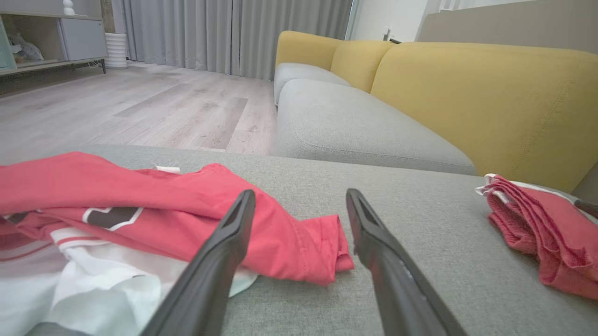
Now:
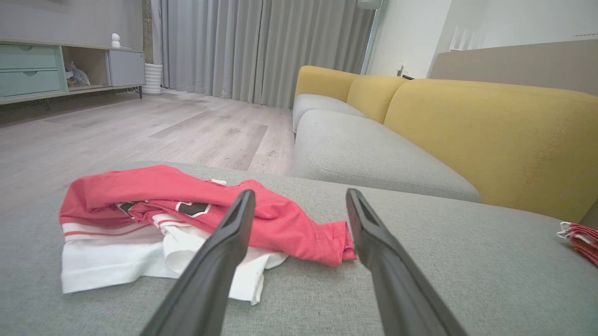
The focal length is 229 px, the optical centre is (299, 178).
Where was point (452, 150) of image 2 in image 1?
[444, 119]
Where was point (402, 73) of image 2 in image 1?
[389, 37]
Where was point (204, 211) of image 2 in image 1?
[130, 219]
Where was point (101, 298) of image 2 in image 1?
out of view
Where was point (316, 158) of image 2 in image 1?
[300, 133]
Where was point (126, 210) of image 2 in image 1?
[16, 224]
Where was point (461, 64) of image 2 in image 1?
[452, 25]
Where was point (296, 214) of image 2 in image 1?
[271, 211]
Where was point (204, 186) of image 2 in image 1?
[134, 181]
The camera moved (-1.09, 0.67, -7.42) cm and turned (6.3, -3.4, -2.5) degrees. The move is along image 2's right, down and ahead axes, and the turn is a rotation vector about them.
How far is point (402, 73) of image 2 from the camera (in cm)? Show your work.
Match in image 1: (389, 37)
Lens distortion: small
With the camera's turn undone = (389, 37) rotated by (-6.3, 3.4, 2.5) degrees = (405, 71)
Disparity in x = 405 - 402 = 3 px, too small to triangulate
Depth ≈ 209.2 cm
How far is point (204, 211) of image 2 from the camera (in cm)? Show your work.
Match in image 1: (130, 219)
Lens distortion: small
With the camera's turn undone = (130, 219) rotated by (-6.3, 3.4, 2.5) degrees = (144, 236)
Disparity in x = 144 - 204 = -60 px
Pixels from centre = 144 - 299 = -155 px
Depth = (focal length × move right - pixels from centre × move ahead) / disparity = (229 × (-1.09) - (-155) × (-7.42)) / (-60) = (-249.61 - 1150.1) / (-60) = -1399.71 / (-60) = 23.3 cm
